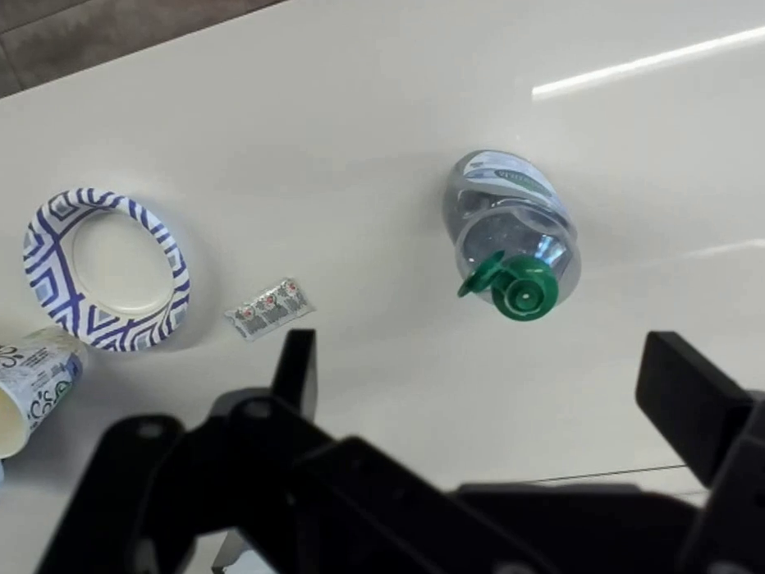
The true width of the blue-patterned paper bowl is 15.4 centimeters.
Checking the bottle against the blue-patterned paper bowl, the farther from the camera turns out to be the blue-patterned paper bowl.
